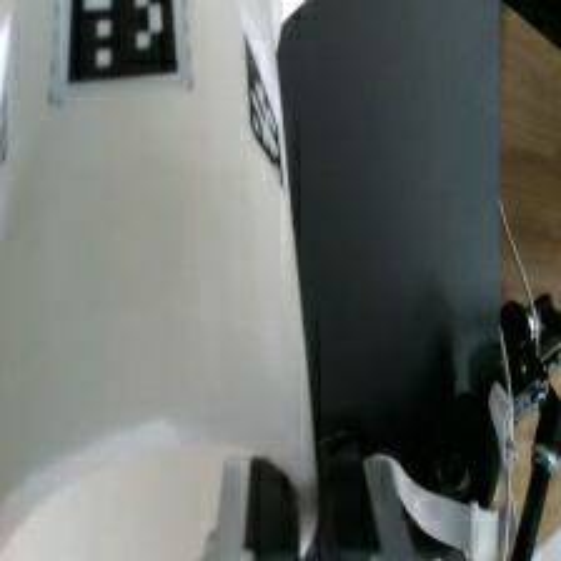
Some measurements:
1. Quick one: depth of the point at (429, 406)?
roughly 57.3 centimeters
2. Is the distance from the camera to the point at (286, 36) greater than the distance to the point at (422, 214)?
no
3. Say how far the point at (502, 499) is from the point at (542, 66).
roughly 132.9 centimeters
